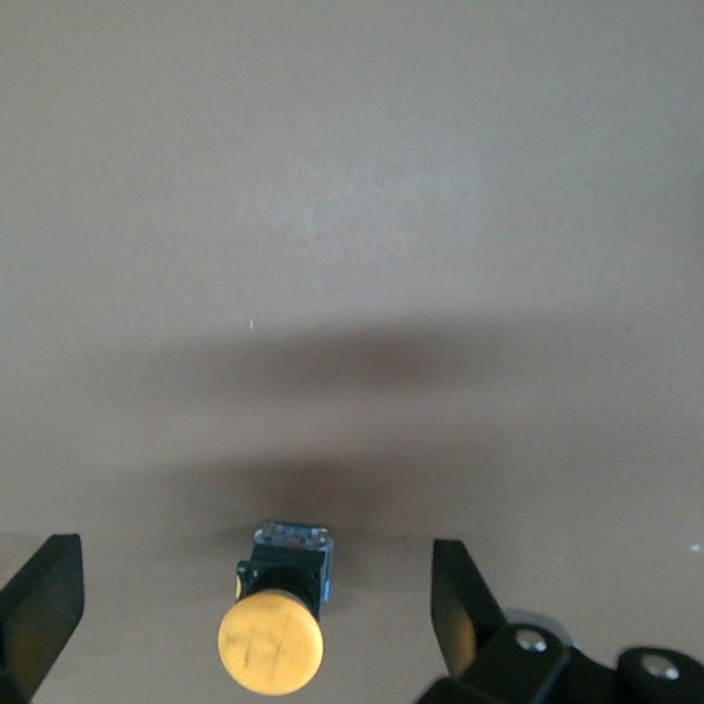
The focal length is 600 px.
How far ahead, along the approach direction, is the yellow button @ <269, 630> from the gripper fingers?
about 0.048m

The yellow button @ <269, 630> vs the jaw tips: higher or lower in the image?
lower

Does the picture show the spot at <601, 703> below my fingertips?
yes

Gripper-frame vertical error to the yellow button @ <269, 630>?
down by 0.054m

